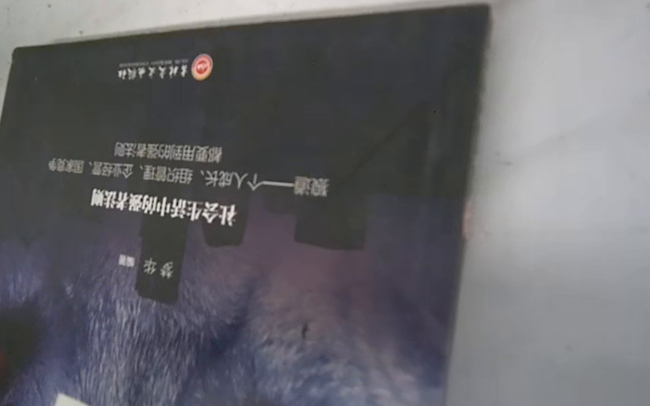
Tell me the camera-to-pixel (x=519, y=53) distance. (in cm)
11.6 cm.
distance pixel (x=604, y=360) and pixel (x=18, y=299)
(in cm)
15.4 cm.
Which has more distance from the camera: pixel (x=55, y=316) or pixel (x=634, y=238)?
Pixel (x=55, y=316).
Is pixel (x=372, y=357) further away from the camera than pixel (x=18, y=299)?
Nope.
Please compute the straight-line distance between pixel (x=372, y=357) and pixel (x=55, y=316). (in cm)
9.6 cm.
